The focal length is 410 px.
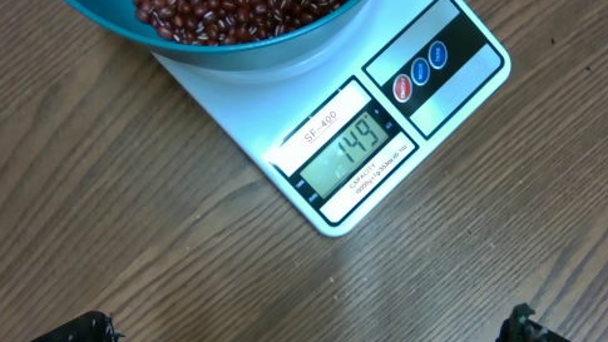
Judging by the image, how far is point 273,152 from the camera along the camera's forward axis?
0.745 feet

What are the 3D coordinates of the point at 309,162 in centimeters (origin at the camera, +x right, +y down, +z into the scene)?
(0.3, -0.5, 22.7)

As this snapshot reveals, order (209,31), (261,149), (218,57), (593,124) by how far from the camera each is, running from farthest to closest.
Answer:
1. (593,124)
2. (261,149)
3. (209,31)
4. (218,57)

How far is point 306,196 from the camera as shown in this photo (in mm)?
226

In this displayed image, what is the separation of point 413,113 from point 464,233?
0.256 feet

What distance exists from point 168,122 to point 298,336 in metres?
0.150

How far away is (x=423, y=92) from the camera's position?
23.3 centimetres

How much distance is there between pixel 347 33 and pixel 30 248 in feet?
0.733

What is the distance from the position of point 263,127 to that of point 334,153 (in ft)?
0.136

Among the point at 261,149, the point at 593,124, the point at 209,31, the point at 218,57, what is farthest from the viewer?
the point at 593,124

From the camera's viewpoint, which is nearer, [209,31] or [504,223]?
[209,31]

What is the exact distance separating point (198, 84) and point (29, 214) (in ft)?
0.425

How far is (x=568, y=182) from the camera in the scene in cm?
24.3

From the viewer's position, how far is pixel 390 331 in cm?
23.1

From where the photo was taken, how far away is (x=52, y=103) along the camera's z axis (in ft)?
0.832

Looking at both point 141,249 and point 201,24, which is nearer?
point 201,24

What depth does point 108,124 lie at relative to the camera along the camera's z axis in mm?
251

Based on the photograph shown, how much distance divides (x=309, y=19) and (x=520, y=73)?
5.56 inches

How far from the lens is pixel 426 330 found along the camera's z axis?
0.231 meters

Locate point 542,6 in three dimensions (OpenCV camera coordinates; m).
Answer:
(0.151, -0.104, 0.259)

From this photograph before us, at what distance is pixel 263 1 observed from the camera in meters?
0.208

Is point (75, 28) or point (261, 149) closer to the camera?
point (261, 149)

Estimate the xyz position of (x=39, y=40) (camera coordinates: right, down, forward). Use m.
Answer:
(-0.165, -0.081, 0.260)
